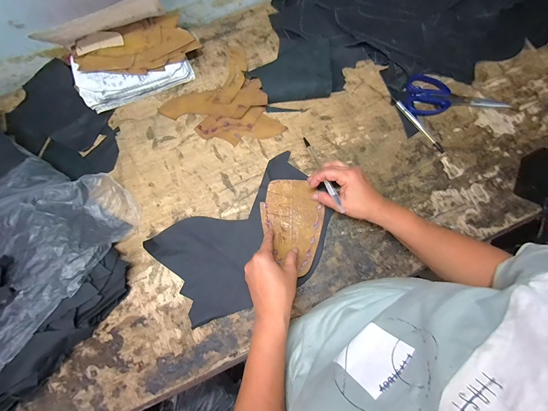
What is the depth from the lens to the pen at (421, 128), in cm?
45.7
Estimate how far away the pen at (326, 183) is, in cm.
40.8
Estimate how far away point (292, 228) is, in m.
0.40
